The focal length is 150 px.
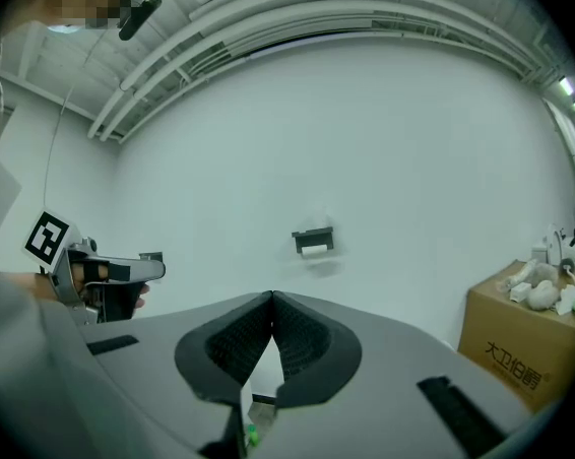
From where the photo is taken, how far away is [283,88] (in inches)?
31.28

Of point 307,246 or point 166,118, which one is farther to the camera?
point 166,118

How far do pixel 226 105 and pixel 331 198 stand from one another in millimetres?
1033

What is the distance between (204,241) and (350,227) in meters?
0.80

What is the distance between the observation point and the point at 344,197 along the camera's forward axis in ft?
2.30

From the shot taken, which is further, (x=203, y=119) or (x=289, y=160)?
(x=203, y=119)

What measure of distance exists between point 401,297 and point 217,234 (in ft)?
3.29

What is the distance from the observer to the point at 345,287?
0.68 metres

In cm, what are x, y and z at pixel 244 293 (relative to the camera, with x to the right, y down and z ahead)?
(-22.3, 34.5, 76.5)

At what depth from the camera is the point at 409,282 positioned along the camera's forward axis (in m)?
0.62

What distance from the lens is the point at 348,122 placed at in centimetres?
70.8

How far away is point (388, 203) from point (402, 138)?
1.288ft

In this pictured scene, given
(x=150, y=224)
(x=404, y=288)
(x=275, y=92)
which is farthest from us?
(x=150, y=224)

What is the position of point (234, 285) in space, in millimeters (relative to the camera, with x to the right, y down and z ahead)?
(-284, 309, 779)

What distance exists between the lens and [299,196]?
0.74 meters

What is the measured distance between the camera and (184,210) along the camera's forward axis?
87.7cm

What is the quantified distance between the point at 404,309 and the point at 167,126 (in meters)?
2.19

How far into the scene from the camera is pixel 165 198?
3.037ft

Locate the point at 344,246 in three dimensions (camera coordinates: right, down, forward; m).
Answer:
(0.264, 0.078, 0.689)

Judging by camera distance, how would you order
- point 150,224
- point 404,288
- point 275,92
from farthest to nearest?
point 150,224
point 275,92
point 404,288

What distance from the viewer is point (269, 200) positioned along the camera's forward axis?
0.77 m

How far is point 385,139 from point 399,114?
23.7 cm

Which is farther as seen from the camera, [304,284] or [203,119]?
[203,119]
